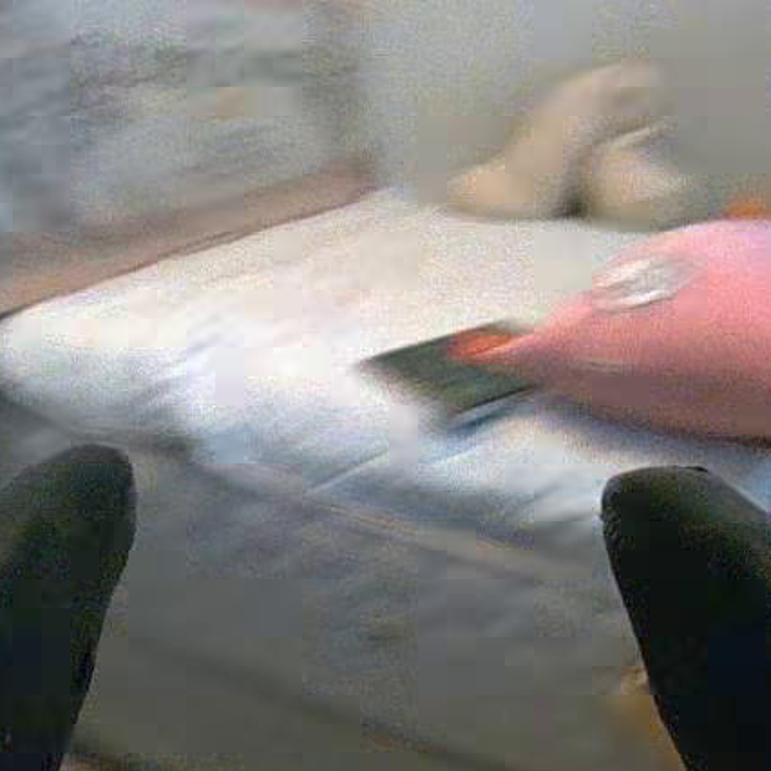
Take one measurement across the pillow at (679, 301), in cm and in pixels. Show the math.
Actual size ≈ 16.4 cm
Endpoints: (679, 230), (679, 428)
Apparent size = 428 - 230 = 198 px
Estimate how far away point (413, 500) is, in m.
0.62
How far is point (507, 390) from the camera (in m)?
0.64
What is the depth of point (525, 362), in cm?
63.7
